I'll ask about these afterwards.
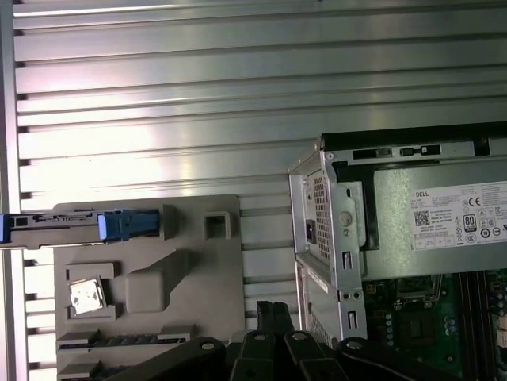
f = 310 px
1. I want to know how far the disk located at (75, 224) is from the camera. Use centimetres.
about 21.6 cm
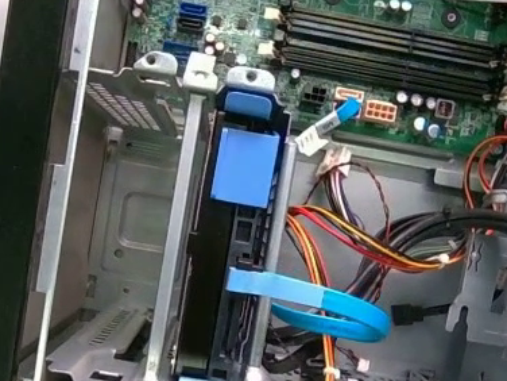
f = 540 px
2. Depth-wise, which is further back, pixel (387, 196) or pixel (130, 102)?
pixel (387, 196)
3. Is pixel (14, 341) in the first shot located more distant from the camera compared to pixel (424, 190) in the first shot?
yes
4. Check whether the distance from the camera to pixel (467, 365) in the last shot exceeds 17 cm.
yes
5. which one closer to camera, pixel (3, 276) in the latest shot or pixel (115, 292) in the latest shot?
pixel (3, 276) in the latest shot
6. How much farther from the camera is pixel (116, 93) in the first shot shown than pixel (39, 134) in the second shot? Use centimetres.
20.3 cm
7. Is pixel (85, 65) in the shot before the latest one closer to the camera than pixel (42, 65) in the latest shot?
no
